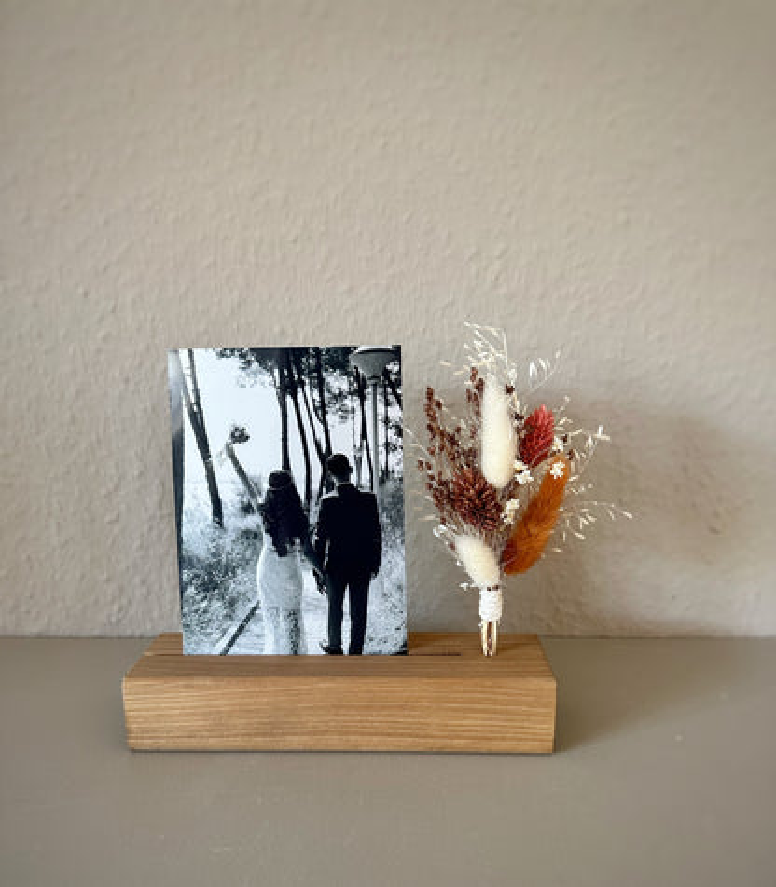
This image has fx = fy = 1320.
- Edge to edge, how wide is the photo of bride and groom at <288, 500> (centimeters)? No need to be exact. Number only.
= 11
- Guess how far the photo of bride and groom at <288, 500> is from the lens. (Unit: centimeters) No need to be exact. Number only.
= 63
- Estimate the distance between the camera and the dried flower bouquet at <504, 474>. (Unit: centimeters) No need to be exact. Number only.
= 60
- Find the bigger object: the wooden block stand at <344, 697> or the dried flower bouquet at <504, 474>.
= wooden block stand
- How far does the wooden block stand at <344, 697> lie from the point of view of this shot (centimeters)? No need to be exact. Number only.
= 60
